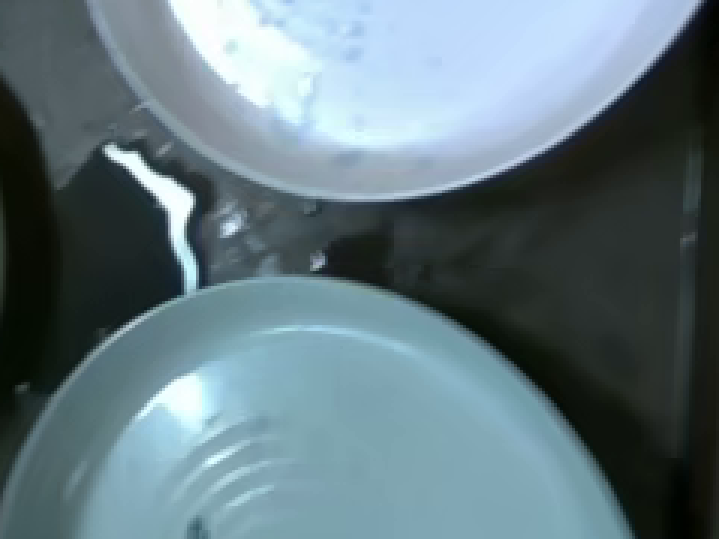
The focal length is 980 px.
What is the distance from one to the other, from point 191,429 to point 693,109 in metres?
0.16

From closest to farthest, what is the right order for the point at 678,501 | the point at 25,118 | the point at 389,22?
1. the point at 678,501
2. the point at 389,22
3. the point at 25,118

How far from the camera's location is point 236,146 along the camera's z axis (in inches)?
10.46

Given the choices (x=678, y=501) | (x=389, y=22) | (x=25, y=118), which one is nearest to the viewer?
(x=678, y=501)

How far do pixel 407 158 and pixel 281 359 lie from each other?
0.07 metres

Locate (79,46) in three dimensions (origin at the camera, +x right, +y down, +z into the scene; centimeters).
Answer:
(-9.3, -7.4, 31.2)

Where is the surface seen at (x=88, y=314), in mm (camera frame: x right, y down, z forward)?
(-87, 15, 307)

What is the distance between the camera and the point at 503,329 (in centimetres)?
25.7

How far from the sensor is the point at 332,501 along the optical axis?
265 mm

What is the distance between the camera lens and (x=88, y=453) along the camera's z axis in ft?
0.94

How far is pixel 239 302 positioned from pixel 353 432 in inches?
1.83

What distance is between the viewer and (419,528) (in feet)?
0.84

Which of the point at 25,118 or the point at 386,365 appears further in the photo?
the point at 25,118

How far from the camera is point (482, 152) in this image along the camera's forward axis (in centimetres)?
24.2

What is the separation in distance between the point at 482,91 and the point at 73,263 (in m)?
0.14

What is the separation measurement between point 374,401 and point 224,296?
0.162 ft

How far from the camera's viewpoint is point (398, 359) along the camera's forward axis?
0.838 ft

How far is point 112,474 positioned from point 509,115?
0.501ft

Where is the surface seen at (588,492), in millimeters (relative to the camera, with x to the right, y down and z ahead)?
(51, 51, 233)

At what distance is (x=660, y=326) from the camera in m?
0.24

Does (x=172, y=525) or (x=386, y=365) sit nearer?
(x=386, y=365)

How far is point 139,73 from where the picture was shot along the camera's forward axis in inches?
10.74
